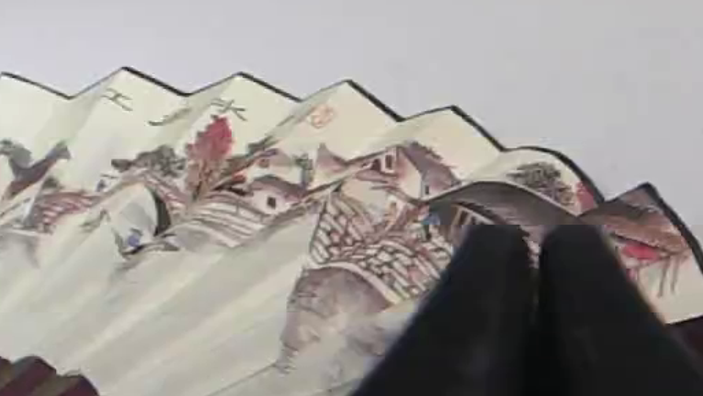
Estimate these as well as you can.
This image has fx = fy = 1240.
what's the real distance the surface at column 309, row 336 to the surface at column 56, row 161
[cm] 18.0 cm.
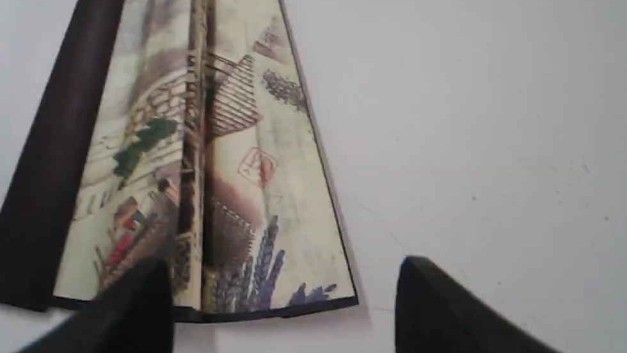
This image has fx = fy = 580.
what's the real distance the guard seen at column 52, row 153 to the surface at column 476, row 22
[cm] 20.9 cm.
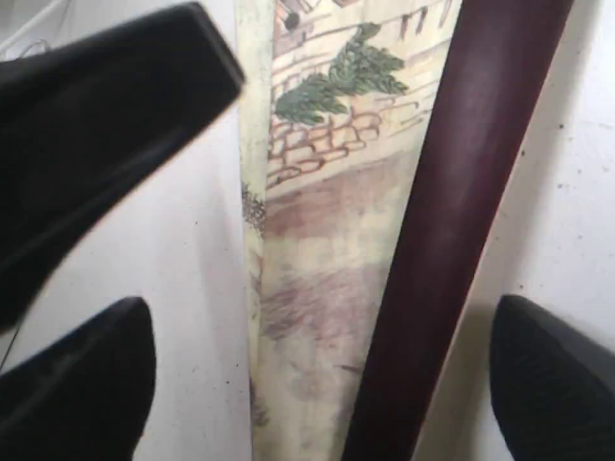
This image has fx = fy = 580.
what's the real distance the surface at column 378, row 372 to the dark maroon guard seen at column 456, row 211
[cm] 4.3 cm.
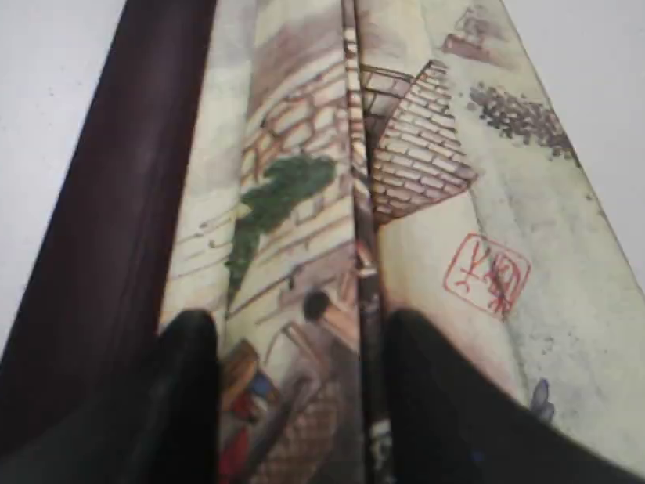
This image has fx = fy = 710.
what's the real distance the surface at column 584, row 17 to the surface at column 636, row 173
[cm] 4.9 cm.
